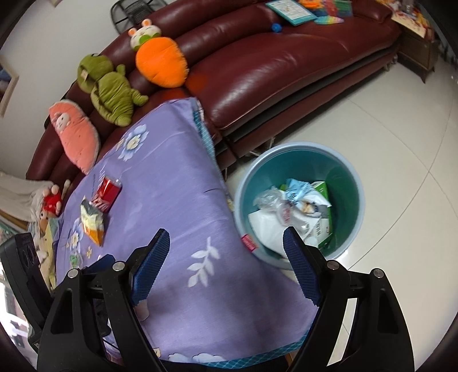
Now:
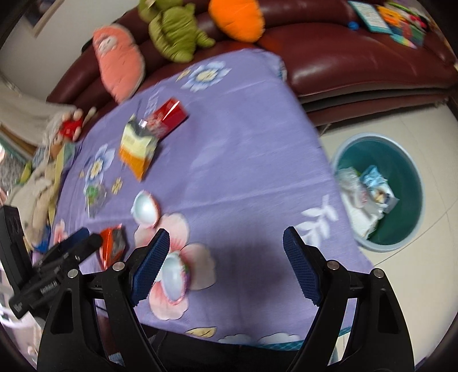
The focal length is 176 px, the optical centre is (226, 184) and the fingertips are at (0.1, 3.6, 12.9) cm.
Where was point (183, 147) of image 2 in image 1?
[120, 216]
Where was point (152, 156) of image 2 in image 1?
[103, 226]
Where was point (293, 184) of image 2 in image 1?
[184, 233]
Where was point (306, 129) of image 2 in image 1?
[195, 177]
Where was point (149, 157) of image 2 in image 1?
[100, 228]
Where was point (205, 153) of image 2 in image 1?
[131, 219]
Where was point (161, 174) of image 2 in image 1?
[111, 239]
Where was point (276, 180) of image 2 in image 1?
[172, 232]
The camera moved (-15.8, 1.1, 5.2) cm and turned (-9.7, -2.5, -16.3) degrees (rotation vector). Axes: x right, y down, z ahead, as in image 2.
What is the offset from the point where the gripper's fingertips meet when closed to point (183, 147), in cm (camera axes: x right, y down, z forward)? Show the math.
In image 1: (120, 216)
Lens distortion: too large to triangulate
Estimated depth ~ 32.1 cm
Right of the camera ~ -8.1 cm
Down from the camera ~ -6.9 cm
Offset = (right, down, depth) - fingertips = (-8.1, -6.9, 32.1) - (0.1, 3.6, 12.9) = (-8.2, -10.5, 19.2) cm
If I closed now, would that point be between the fingertips? no
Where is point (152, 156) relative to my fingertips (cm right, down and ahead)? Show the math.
In image 1: (103, 226)
Lens distortion: too large to triangulate
Estimated depth ~ 32.0 cm
Right of the camera ~ -14.4 cm
Down from the camera ~ -5.5 cm
Offset = (right, down, depth) - fingertips = (-14.4, -5.5, 32.0) - (0.1, 3.6, 12.9) = (-14.5, -9.1, 19.1) cm
If I closed now, would that point be between the fingertips? no
